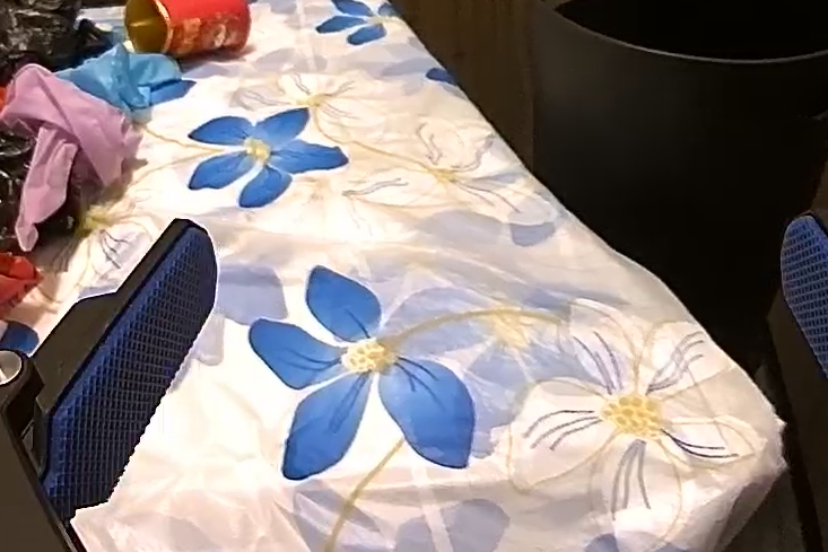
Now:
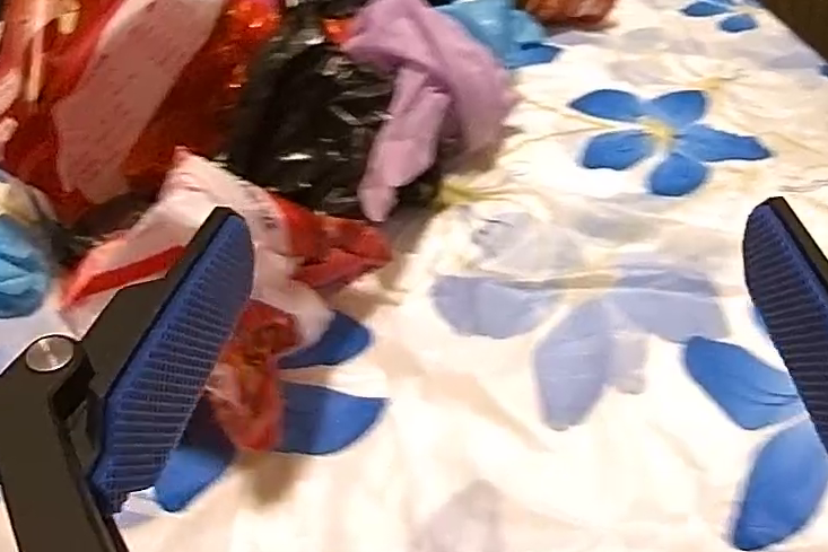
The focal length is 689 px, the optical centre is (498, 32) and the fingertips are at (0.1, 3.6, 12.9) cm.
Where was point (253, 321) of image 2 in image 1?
out of view
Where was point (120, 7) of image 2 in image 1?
out of view
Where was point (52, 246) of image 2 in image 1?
out of view
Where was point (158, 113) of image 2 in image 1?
out of view
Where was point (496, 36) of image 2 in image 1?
[111, 90]
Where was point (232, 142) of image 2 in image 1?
out of view
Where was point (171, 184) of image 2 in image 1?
out of view
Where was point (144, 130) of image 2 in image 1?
out of view
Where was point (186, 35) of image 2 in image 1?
out of view
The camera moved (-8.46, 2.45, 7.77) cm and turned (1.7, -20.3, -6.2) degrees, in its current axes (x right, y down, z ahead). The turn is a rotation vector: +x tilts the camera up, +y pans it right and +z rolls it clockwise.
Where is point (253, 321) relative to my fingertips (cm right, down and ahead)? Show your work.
In image 1: out of view, so can't triangulate
Depth ≈ 15.5 cm
Right of the camera ≈ -6.2 cm
Down from the camera ≈ 7.3 cm
From the fingertips = (right, down, depth) - fingertips = (-6.2, 7.3, 15.5) - (0.1, 3.6, 12.9) = (-6.3, 3.7, 2.6) cm
Between the fingers? no
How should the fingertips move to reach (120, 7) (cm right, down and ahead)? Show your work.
In image 1: out of view, so can't triangulate
Depth ≈ 22.6 cm
Right of the camera ≈ -13.9 cm
Down from the camera ≈ -0.9 cm
From the fingertips = (right, down, depth) - fingertips = (-13.9, -0.9, 22.6) - (0.1, 3.6, 12.9) = (-14.0, -4.5, 9.7) cm
Between the fingers? no
